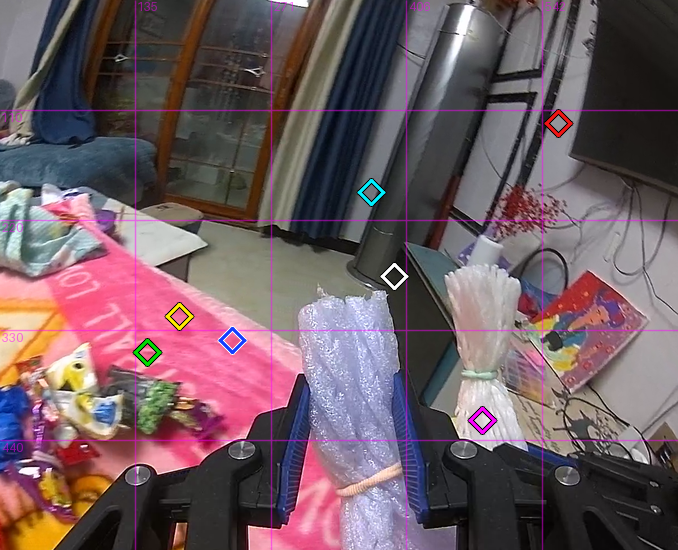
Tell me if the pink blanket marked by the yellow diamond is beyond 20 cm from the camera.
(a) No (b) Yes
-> (b) Yes
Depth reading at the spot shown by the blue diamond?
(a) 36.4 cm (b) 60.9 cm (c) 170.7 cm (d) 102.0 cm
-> (a) 36.4 cm
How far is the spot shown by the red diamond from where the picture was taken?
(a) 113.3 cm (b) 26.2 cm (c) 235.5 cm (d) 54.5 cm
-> (a) 113.3 cm
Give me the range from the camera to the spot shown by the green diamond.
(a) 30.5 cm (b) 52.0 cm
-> (a) 30.5 cm
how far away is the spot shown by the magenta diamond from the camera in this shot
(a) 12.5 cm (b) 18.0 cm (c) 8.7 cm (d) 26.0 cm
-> (b) 18.0 cm
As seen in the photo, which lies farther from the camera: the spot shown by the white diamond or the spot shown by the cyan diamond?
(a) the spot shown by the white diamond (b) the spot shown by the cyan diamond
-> (b) the spot shown by the cyan diamond
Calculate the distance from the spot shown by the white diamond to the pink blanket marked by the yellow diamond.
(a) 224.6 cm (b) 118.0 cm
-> (b) 118.0 cm
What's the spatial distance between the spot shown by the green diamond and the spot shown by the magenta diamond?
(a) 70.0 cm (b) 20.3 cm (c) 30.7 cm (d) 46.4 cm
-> (c) 30.7 cm
